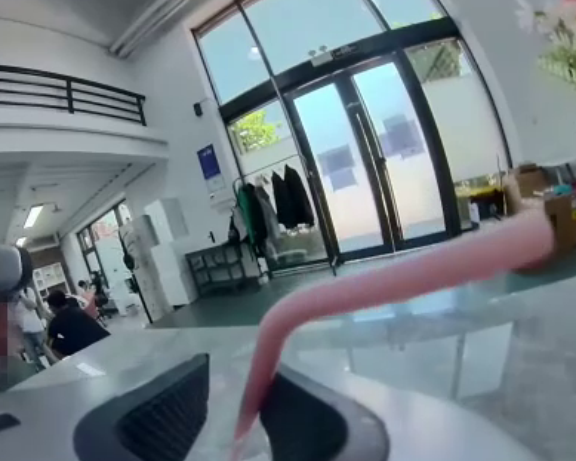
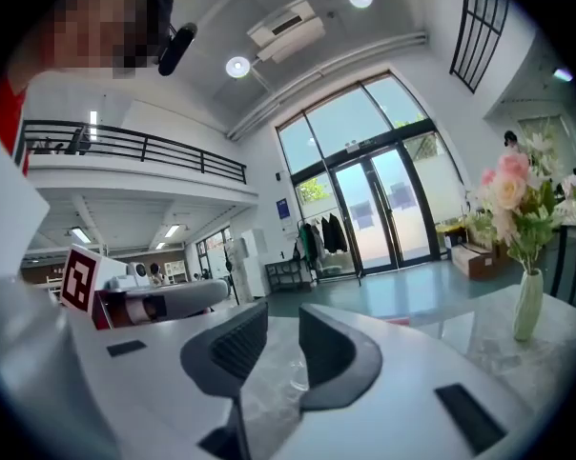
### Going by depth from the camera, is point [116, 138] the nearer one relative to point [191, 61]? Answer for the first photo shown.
yep

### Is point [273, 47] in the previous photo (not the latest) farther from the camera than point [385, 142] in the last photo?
yep

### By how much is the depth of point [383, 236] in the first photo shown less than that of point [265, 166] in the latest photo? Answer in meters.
0.67

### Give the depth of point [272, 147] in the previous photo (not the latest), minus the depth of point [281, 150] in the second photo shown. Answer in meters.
-0.51

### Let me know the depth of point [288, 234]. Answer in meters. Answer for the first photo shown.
3.22

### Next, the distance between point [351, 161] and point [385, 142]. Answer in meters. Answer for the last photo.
0.83

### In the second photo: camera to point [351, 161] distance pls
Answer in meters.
2.80

